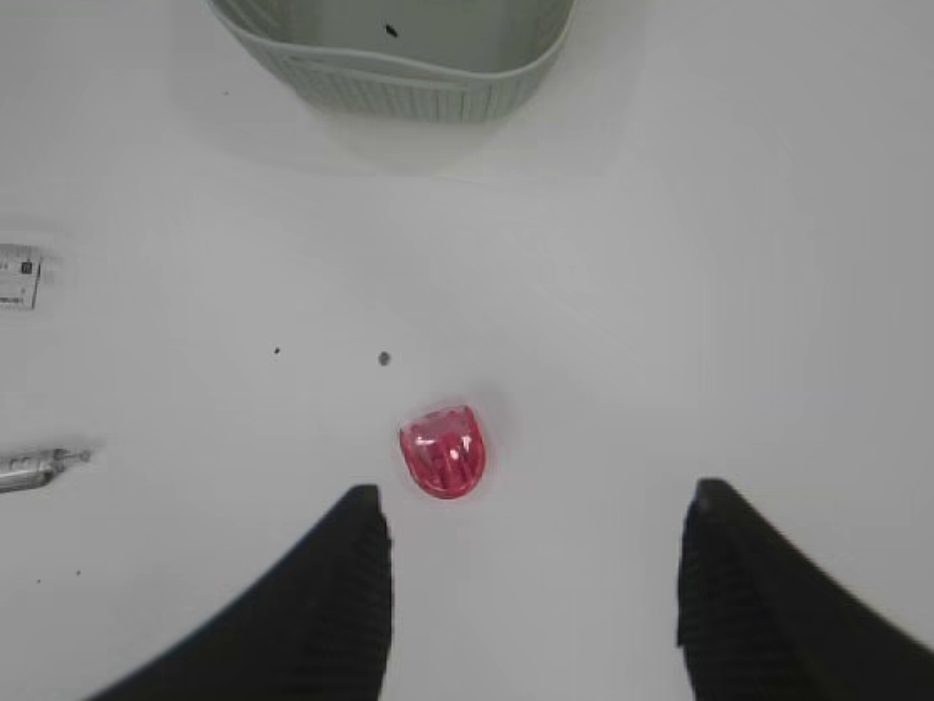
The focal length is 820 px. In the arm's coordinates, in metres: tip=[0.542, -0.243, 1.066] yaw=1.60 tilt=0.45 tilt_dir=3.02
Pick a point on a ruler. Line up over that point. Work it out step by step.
Ruler: at (20, 263)
Going straight down, the gripper lands at: (479, 397)
Error right in the picture ≈ -0.210 m
Error up in the picture ≈ 0.064 m
Picture right, in the arm's axes = (cos(yaw), sin(yaw)) = (cos(1.60), sin(1.60)) = (-0.029, 1.000)
Picture up, in the arm's axes = (-sin(yaw), cos(yaw)) = (-1.000, -0.029)
Move = error right · picture right + error up · picture up = -0.210 · (-0.029, 1.000) + 0.064 · (-1.000, -0.029) = (-0.058, -0.212) m
Goal = tip + move = (0.542, -0.243) + (-0.058, -0.212) = (0.484, -0.455) m
Length of the move = √((-0.058)² + (-0.212)²) = 0.220 m
Lined up to begin with (within 0.02 m)? 0.220 ≥ 0.02, so no
